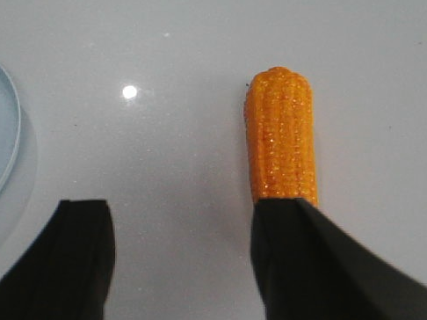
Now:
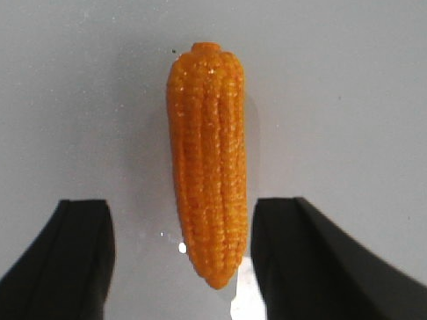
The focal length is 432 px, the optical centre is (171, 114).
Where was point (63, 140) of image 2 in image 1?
[149, 146]
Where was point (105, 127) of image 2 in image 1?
[187, 138]
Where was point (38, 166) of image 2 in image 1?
[125, 166]
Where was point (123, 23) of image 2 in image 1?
[207, 63]
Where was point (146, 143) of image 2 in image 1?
[221, 153]
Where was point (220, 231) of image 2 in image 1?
hidden
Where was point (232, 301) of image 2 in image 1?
hidden
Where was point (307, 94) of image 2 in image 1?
[365, 124]
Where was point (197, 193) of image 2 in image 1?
[274, 175]
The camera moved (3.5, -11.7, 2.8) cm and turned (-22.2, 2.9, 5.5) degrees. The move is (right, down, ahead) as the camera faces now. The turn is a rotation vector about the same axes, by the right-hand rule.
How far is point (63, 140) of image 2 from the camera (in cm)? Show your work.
Same point in image 1: (149, 146)
Lens distortion: small
Without the rotation = (149, 146) rotated by (22.2, -2.9, -5.5) degrees = (120, -23)
Shift in y = -23 - 140 = -163 px
Pixels from centre = -23 - 114 = -137 px
Depth = (focal length · move down - pixels from centre · move ahead) / shift = (432 · (-11.7) - (-137) · 2.8) / (-163) = (-5054.4 - (-383.6)) / (-163) = -4670.8 / (-163) = 28.7 cm
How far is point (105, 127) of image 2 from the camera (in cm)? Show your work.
Same point in image 1: (187, 138)
Lens distortion: small
Without the rotation = (187, 138) rotated by (22.2, -2.9, -5.5) degrees = (159, -35)
Shift in y = -35 - 127 = -162 px
Pixels from centre = -35 - 114 = -149 px
Depth = (focal length · move down - pixels from centre · move ahead) / shift = (432 · (-11.7) - (-149) · 2.8) / (-162) = (-5054.4 - (-417.2)) / (-162) = -4637.2 / (-162) = 28.6 cm
